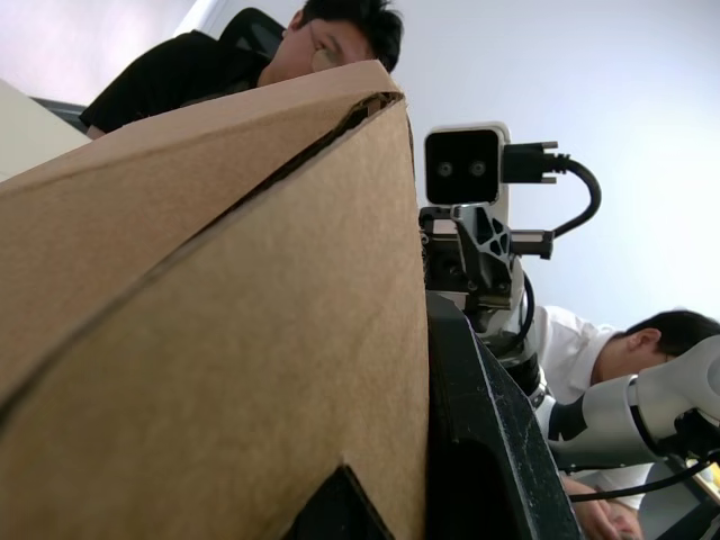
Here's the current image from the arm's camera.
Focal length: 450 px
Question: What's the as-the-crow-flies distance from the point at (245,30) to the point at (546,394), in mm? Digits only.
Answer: 899

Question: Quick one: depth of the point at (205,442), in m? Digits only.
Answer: 0.044

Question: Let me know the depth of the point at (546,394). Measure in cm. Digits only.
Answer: 35.9

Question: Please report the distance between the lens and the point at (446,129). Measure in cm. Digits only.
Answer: 24.3

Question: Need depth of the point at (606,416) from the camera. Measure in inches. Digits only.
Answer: 13.0

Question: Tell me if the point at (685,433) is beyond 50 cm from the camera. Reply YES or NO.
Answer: NO.

